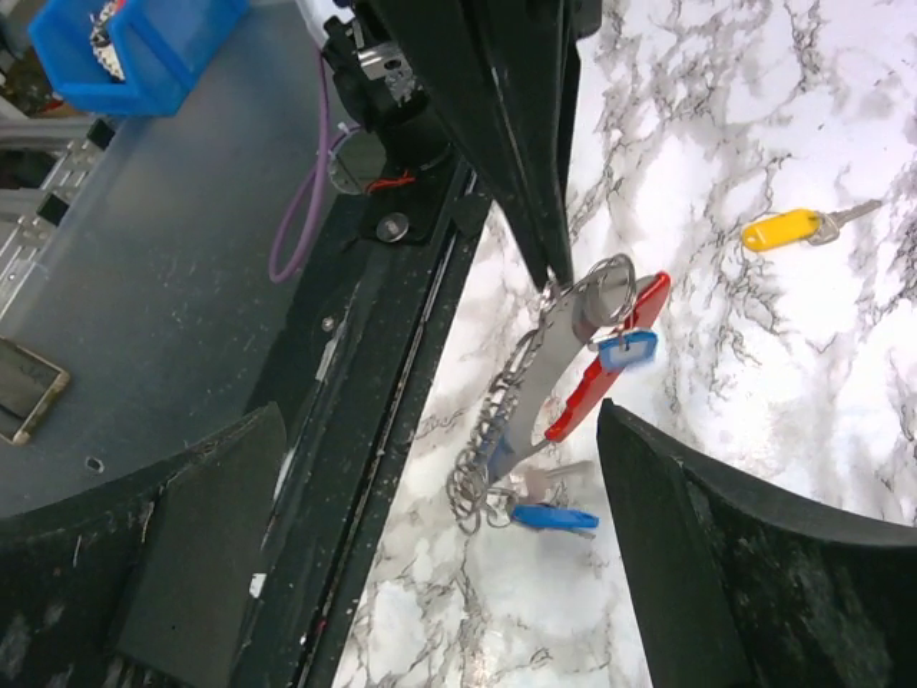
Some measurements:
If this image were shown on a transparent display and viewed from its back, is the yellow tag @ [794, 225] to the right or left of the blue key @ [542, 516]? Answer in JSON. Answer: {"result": "left"}
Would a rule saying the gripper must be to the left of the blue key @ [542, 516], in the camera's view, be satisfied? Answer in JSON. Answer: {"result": "yes"}
